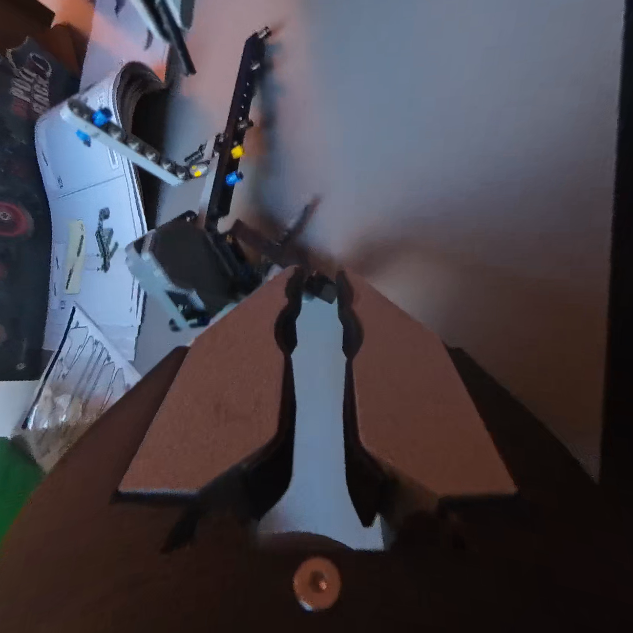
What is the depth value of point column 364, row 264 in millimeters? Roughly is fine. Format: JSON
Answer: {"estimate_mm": 171}
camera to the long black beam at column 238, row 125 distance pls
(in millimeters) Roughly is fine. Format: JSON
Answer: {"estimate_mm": 200}
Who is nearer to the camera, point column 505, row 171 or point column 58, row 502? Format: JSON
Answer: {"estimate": "point column 58, row 502"}
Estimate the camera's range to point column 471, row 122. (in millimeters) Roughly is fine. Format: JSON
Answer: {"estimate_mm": 153}
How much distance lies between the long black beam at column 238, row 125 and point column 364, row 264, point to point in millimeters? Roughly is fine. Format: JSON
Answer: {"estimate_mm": 101}
